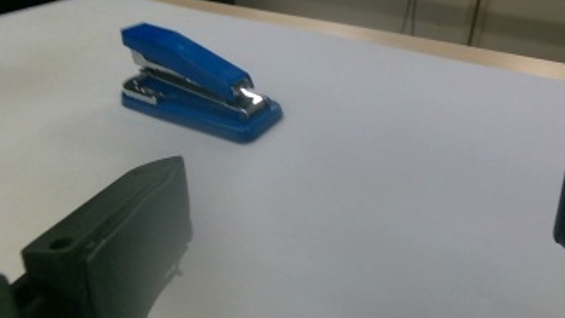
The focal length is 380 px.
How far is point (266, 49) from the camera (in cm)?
40.7
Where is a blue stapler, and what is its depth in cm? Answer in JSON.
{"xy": [190, 87], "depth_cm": 28.2}
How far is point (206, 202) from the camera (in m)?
0.219
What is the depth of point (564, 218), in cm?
8.6
